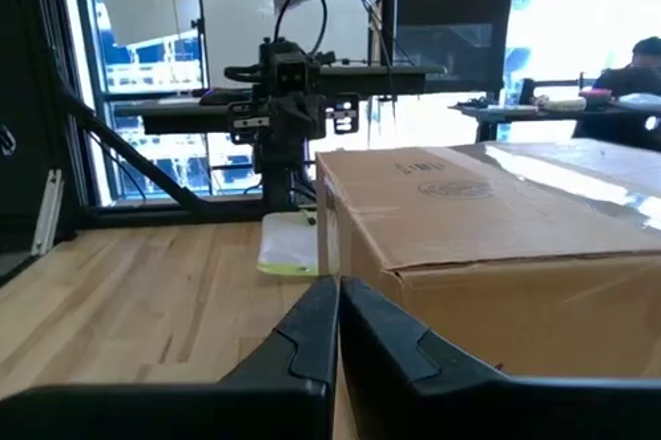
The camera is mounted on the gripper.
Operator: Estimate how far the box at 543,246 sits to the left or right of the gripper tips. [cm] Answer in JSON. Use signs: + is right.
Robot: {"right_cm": 9.2}
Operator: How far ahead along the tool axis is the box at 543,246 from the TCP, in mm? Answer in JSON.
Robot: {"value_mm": 69}
